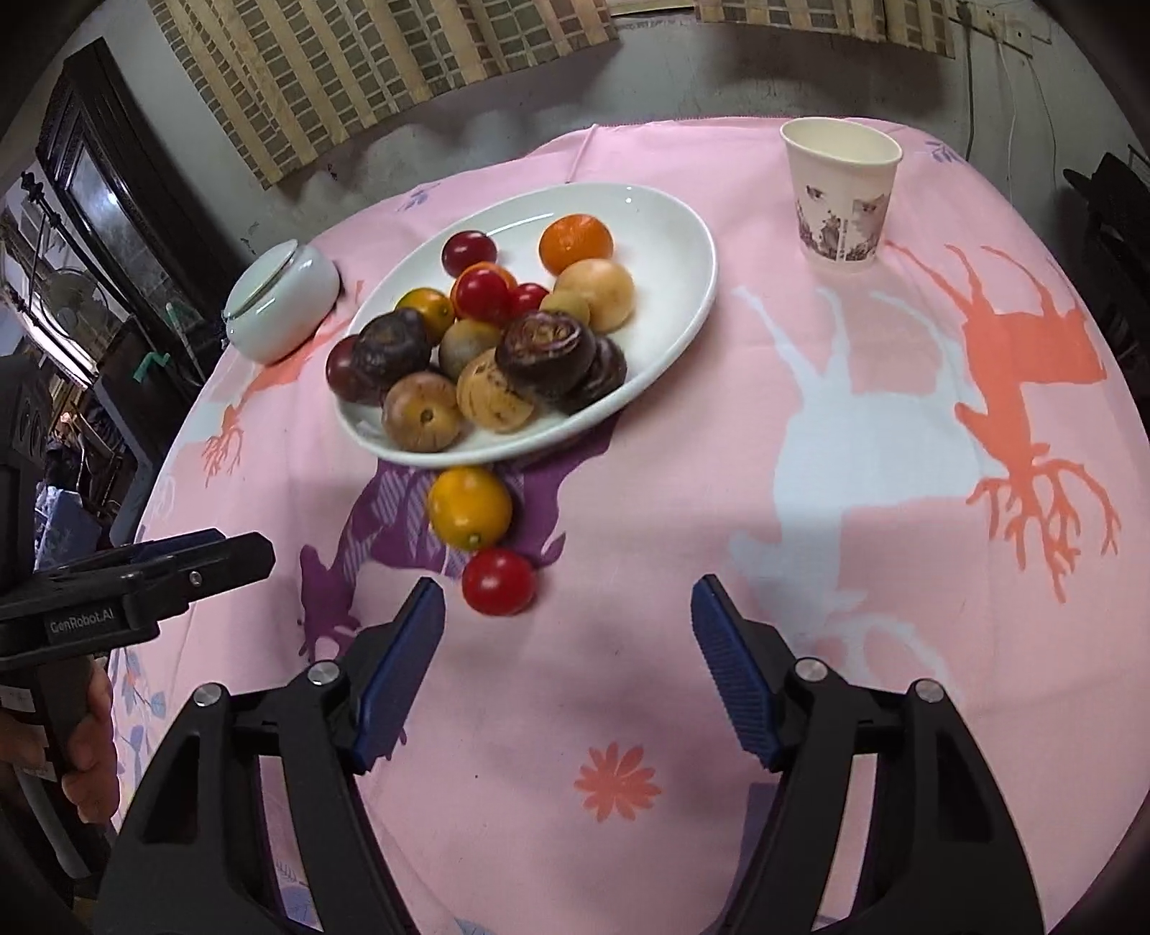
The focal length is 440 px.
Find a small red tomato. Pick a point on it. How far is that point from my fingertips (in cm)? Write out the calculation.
Where the fingertips would meet: at (574, 592), depth ≈ 12.9 cm
Small red tomato: at (498, 582), depth ≈ 17.0 cm
Forward = object depth − fingertip depth = 17.0 − 12.9 = 4.1 cm
Right of the fingertips ≈ -3.0 cm
Down from the fingertips ≈ 0.8 cm
Total distance = √(forward² + right² + down²) = √(4.1² + (-3.0)² + 0.8²) = 5.1 cm
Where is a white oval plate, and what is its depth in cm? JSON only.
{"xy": [667, 216], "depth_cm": 25.0}
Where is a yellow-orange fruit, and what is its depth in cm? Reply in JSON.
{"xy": [469, 506], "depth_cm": 17.9}
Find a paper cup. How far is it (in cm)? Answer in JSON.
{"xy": [842, 201], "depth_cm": 16.9}
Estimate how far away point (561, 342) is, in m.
0.176
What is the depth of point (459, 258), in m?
0.286
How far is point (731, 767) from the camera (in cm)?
12.7
